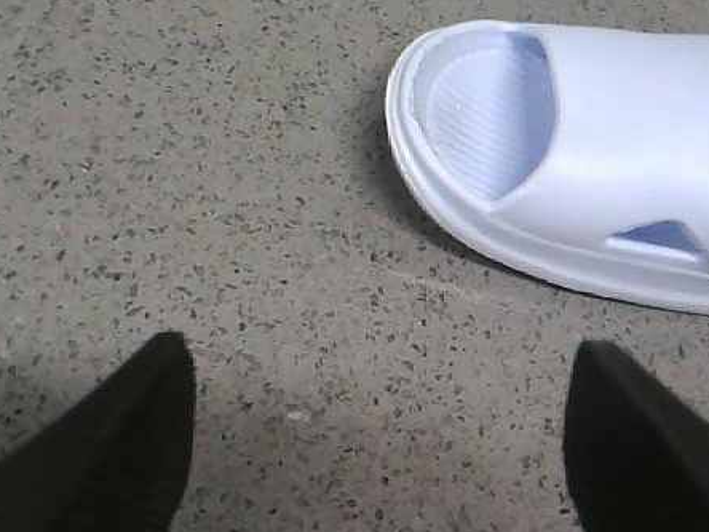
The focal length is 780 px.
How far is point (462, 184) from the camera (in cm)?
23.0
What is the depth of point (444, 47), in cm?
25.7
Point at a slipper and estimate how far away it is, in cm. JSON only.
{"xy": [631, 166], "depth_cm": 23.2}
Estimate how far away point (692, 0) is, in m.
0.364
